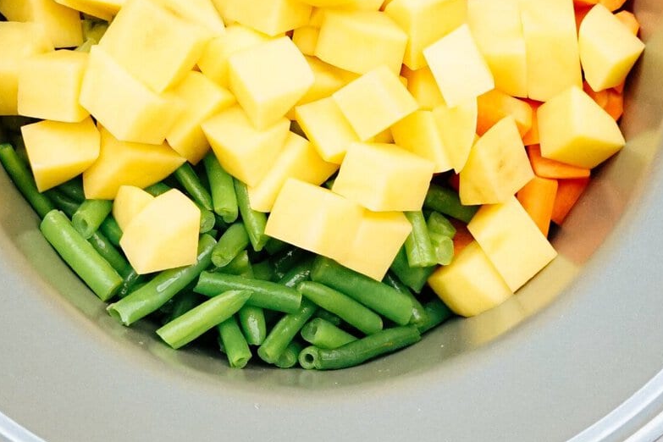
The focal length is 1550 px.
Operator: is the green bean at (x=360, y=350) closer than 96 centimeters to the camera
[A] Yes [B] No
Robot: A
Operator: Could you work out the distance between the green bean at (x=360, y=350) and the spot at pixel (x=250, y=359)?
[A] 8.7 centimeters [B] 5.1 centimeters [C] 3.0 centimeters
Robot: C
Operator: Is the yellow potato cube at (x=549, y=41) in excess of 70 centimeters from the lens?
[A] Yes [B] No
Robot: B
